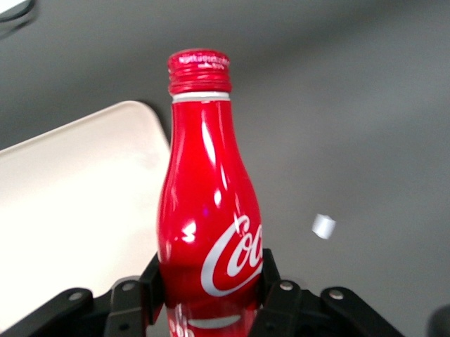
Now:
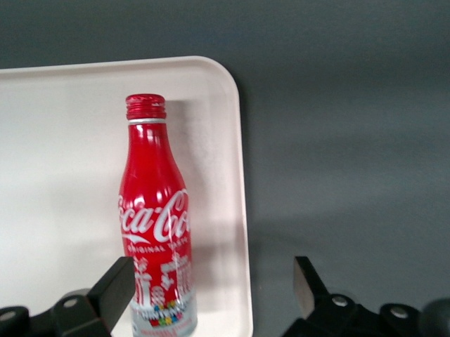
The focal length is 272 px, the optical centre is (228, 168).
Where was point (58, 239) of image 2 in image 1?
[79, 232]
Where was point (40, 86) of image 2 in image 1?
[38, 145]
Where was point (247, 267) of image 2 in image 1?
hidden
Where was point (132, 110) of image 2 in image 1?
moved
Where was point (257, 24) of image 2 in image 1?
[154, 65]
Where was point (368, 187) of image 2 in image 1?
[259, 146]
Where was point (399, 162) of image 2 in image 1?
[274, 124]
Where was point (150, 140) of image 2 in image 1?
moved
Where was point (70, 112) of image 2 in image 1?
[60, 155]
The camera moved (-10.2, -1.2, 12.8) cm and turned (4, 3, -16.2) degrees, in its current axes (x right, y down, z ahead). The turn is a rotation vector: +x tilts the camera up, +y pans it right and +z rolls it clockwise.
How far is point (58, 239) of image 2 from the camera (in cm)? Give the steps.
Match in image 1: (79, 232)
Lens distortion: small
With the camera's turn undone = (79, 232) rotated by (-4, -3, 16.2) degrees = (42, 206)
Disparity in y = 206 - 239 = -33 px
Pixels from centre = 206 - 168 = 38 px
Depth = (focal length * move down - pixels from centre * move ahead) / disparity = (272 * (-1.2) - 38 * 12.8) / (-33) = (-326.4 - 486.4) / (-33) = -812.8 / (-33) = 24.6 cm
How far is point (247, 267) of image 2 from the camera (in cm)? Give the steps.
Match in image 1: hidden, so can't triangulate
Estimated depth ≈ 24.8 cm
